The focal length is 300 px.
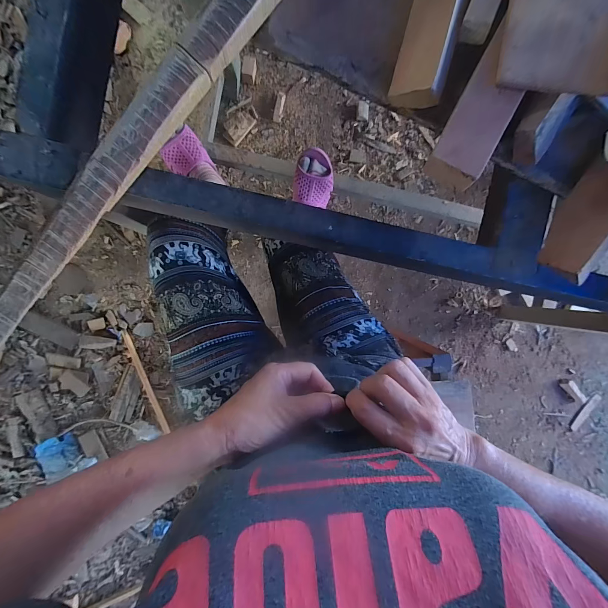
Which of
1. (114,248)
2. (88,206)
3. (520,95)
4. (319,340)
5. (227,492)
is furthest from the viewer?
(114,248)

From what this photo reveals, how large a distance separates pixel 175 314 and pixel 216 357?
0.08m

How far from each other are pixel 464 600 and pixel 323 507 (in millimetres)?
74

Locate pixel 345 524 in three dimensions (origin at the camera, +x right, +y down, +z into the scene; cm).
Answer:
(2.3, 11.9, 16.1)

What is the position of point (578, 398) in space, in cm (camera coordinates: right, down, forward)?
(99.9, 34.3, 109.0)

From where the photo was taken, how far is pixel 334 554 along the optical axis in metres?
0.15

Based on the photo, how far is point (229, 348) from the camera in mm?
441

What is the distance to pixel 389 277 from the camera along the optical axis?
40.16 inches

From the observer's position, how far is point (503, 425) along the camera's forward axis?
1.08 metres

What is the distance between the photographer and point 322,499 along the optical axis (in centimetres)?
17.0

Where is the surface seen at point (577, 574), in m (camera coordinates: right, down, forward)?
(0.134, 0.132, 0.146)

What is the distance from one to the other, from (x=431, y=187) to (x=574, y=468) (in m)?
1.16

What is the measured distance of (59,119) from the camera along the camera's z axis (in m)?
0.32

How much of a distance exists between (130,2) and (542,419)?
1951 mm

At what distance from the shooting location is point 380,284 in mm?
1020

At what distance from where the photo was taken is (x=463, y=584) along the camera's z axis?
0.472 feet

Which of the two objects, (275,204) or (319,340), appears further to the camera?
(319,340)

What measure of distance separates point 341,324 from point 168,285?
0.833 feet

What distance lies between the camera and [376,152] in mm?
997

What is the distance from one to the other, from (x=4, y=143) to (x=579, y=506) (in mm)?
629

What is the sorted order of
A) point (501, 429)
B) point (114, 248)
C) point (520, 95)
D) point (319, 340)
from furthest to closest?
1. point (501, 429)
2. point (114, 248)
3. point (319, 340)
4. point (520, 95)

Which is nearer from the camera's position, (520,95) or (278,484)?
(278,484)

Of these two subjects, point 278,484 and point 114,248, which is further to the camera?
point 114,248
